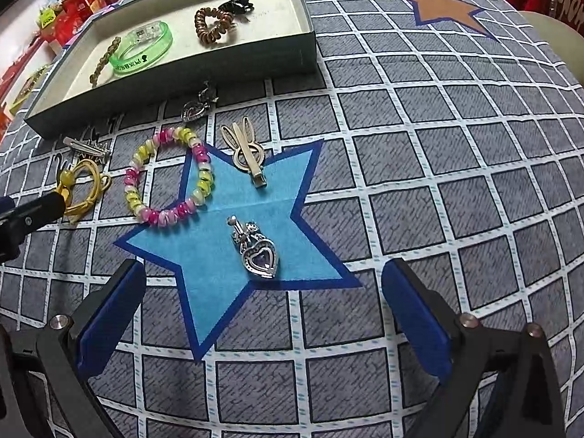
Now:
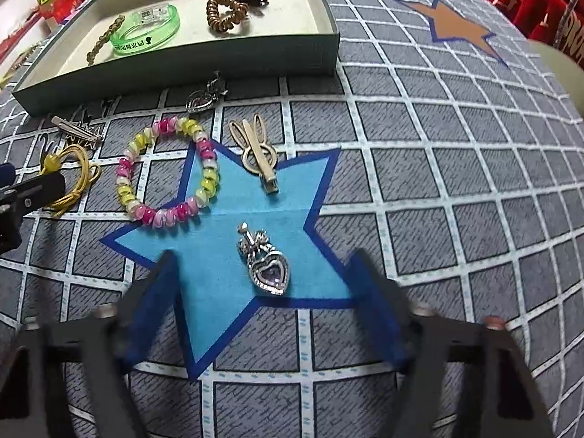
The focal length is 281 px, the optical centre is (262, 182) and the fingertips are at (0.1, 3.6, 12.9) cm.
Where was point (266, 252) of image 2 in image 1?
[256, 240]
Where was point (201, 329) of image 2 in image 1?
[203, 313]
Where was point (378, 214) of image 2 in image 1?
[361, 198]
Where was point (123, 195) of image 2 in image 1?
[131, 201]
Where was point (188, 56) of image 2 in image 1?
[181, 70]
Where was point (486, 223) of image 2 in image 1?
[476, 198]
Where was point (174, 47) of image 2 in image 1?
[168, 63]
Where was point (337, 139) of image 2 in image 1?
[320, 132]
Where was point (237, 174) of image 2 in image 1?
[229, 173]
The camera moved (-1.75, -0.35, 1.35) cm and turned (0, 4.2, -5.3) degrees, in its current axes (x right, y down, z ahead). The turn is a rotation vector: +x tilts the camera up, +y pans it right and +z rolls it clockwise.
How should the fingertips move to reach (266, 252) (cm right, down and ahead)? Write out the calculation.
In image 1: (256, 240)
Lens distortion: small
With the camera's turn undone = (256, 240) rotated by (0, -4.2, 5.3) degrees = (230, 239)
Shift in x = 230 - 266 = -36 px
Pixels from centre = 230 - 262 = -32 px
Depth = (focal length * move right - pixels from centre * move ahead) / shift = (281 * (-1.75) - (-32) * 1.35) / (-36) = (-491.75 - (-43.2)) / (-36) = -448.55 / (-36) = 12.5 cm
Right of the camera = (x - centre x) * depth / focal length = (266 - 262) * 12.5 / 281 = 0.2 cm
Down from the camera = (y - centre y) * depth / focal length = (252 - 182) * 12.5 / 281 = 3.1 cm
Offset = (right, down, depth) - fingertips = (0.2, 3.1, 12.5) - (0.1, 3.6, 12.9) = (0.1, -0.5, -0.4) cm
Between the fingers? yes
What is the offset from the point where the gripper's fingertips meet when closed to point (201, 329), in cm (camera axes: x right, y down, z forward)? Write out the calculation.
In image 1: (203, 313)
Lens distortion: large, but it has little effect on this depth
With the camera's turn undone = (203, 313) rotated by (0, -4.2, 5.3) degrees = (169, 309)
Shift in x = 169 - 201 = -32 px
Pixels from centre = 169 - 262 = -93 px
Depth = (focal length * move right - pixels from centre * move ahead) / shift = (281 * (-1.75) - (-93) * 1.35) / (-32) = (-491.75 - (-125.55)) / (-32) = -366.2 / (-32) = 11.4 cm
Right of the camera ~ -2.8 cm
Down from the camera ~ 6.7 cm
Offset = (right, down, depth) - fingertips = (-2.8, 6.7, 11.4) - (0.1, 3.6, 12.9) = (-2.9, 3.1, -1.5) cm
Between the fingers? no
